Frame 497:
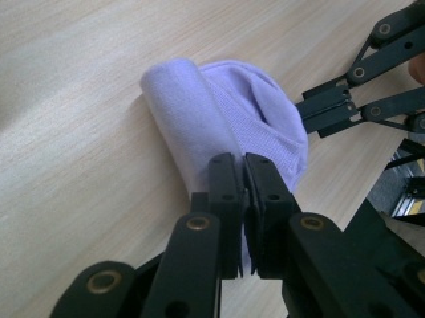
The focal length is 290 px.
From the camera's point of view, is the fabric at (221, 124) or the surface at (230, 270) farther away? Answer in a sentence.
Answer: Given the surface at (230, 270) and the fabric at (221, 124), the farther one from the lens is the fabric at (221, 124).
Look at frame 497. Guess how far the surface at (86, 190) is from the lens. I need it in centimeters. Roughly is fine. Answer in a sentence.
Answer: The estimated depth of the surface at (86, 190) from the camera is 12 cm.
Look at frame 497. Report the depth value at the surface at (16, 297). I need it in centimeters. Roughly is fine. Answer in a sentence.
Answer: The surface at (16, 297) is at a depth of 11 cm.
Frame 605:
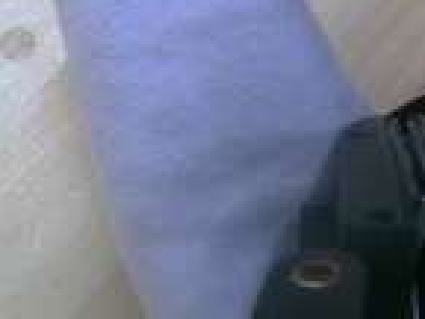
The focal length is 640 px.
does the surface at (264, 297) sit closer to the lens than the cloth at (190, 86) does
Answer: Yes
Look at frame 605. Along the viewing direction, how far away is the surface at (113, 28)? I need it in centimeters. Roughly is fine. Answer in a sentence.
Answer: Looking through the camera, the surface at (113, 28) is about 9 cm away.
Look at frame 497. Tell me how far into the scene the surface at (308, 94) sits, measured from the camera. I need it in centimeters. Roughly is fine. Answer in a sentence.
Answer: The depth of the surface at (308, 94) is 16 cm.
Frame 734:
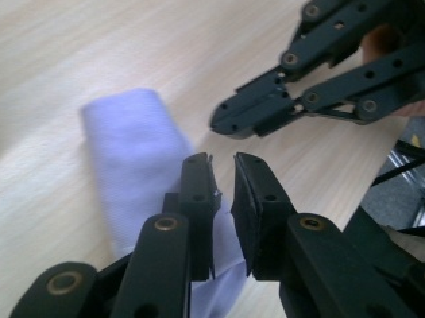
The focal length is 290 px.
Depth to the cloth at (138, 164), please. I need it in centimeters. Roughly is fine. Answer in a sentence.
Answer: The cloth at (138, 164) appears at a camera distance of 11 cm.
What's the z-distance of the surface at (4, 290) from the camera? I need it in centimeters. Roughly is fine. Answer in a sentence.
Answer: The range from the camera to the surface at (4, 290) is 12 cm.
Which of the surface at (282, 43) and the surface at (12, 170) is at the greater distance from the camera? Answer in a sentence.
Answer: Seen from the camera, of the surface at (282, 43) and the surface at (12, 170) the further one is the surface at (282, 43).
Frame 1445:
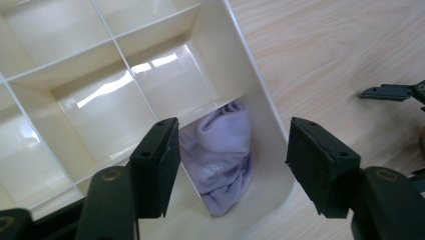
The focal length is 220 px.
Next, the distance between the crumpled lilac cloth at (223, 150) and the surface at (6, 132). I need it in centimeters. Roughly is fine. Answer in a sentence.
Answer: Going straight from the crumpled lilac cloth at (223, 150) to the surface at (6, 132) covers 15 cm.
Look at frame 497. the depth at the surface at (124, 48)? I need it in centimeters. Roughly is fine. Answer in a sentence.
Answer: The surface at (124, 48) sits 14 cm from the camera.
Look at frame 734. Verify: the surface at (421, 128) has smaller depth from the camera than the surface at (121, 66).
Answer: No
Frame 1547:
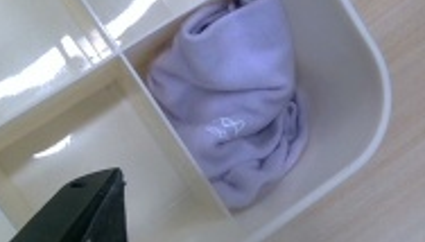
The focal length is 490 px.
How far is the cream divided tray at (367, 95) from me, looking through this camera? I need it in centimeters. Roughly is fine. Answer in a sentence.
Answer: Seen from the camera, the cream divided tray at (367, 95) lies at a depth of 15 cm.
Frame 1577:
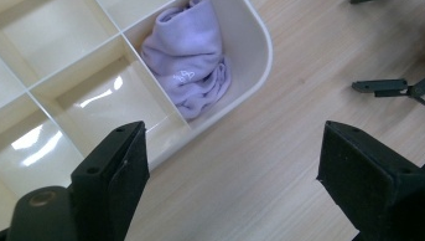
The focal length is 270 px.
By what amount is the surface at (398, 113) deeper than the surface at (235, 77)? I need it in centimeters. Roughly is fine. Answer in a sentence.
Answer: The distance from the camera to the surface at (398, 113) exceeds that to the surface at (235, 77) by 10 cm.
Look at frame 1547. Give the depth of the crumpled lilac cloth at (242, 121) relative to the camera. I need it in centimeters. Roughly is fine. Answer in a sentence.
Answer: The estimated depth of the crumpled lilac cloth at (242, 121) from the camera is 17 cm.
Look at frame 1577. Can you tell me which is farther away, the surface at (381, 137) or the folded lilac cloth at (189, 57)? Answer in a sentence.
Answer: Between the surface at (381, 137) and the folded lilac cloth at (189, 57), the more distant from the lens is the surface at (381, 137).
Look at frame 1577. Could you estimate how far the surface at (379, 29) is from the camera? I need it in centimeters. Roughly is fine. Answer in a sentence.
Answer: The camera depth at the surface at (379, 29) is 27 cm.
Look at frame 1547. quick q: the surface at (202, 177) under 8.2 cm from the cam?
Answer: No
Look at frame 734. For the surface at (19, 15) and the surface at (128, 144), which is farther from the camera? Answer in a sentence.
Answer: Between the surface at (19, 15) and the surface at (128, 144), the object deeper in the scene is the surface at (19, 15).
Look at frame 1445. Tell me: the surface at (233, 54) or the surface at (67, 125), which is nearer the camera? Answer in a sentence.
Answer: Between the surface at (233, 54) and the surface at (67, 125), the lens is nearest to the surface at (233, 54).
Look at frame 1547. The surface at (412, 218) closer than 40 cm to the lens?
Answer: Yes
